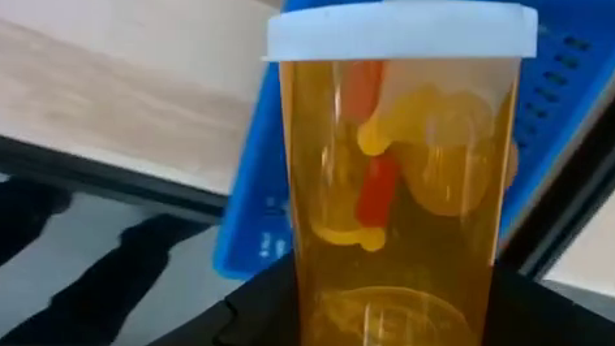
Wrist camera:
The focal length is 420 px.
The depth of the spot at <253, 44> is 19.4 cm.
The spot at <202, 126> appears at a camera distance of 21.3 cm.
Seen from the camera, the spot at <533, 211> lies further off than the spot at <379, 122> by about 17.9 cm.
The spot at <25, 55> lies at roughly 19.1 cm from the camera.
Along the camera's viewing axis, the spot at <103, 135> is 21.2 cm out.
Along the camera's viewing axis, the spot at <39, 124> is 20.8 cm out.
